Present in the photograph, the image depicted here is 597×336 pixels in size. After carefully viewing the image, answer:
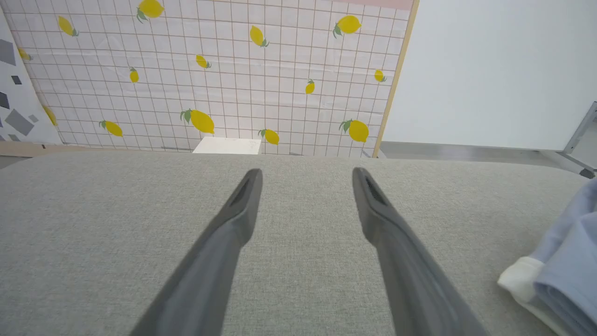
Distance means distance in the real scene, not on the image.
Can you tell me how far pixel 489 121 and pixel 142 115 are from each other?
140.3 centimetres

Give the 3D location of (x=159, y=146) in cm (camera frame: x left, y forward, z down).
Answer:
(50.7, 84.3, -4.8)

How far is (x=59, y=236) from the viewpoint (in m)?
0.206

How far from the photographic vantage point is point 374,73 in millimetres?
719

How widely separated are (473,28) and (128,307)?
115.7 cm

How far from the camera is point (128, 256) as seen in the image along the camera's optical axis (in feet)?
0.637

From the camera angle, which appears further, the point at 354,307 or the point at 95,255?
the point at 95,255

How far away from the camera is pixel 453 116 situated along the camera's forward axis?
38.81 inches

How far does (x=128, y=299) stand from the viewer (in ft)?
0.543

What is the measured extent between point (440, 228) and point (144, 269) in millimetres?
287

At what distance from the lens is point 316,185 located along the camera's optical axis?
294 mm

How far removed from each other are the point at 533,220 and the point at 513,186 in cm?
8.0

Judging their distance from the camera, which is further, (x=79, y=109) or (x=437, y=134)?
(x=437, y=134)

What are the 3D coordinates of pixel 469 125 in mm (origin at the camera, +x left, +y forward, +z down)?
(-768, 1009, -154)

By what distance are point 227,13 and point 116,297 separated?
2.259ft

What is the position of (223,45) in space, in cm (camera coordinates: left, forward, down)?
(21.4, 67.0, -33.4)

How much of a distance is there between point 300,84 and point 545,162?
134.2 centimetres

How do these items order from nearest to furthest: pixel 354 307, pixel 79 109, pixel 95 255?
pixel 354 307 < pixel 95 255 < pixel 79 109

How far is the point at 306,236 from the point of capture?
0.735 ft

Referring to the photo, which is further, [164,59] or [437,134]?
[437,134]

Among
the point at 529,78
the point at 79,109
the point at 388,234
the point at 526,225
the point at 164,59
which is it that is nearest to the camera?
the point at 388,234

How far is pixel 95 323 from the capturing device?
150 millimetres

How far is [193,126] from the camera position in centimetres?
80.4
